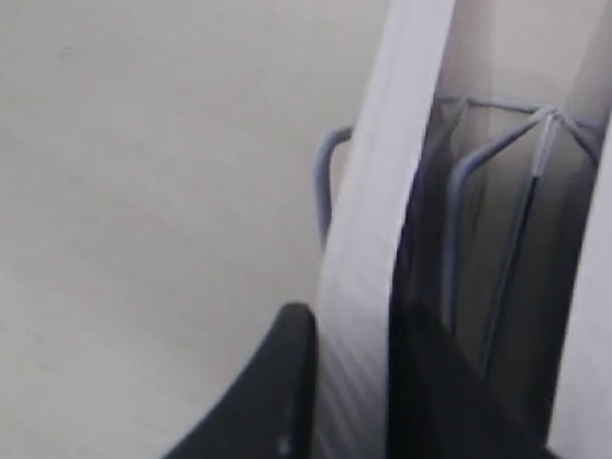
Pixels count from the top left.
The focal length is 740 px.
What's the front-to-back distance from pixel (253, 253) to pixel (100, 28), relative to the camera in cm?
6.0 centimeters
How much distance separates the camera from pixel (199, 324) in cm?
35.0 centimeters
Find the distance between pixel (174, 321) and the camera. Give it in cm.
35.3 centimeters
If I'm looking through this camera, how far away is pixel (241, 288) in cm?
34.9 centimeters
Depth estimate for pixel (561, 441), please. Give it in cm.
9.8 centimeters
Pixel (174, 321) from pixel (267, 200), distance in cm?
6.9 centimeters
